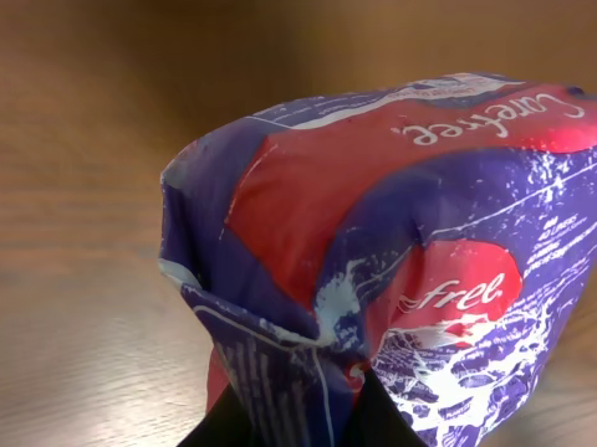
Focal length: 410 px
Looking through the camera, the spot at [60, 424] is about 10 inches away.
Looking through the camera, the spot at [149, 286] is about 11 inches away.
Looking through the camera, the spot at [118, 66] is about 10 inches away.
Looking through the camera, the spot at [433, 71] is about 14 inches away.
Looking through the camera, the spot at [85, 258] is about 10 inches away.
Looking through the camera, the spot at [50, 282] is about 10 inches away.
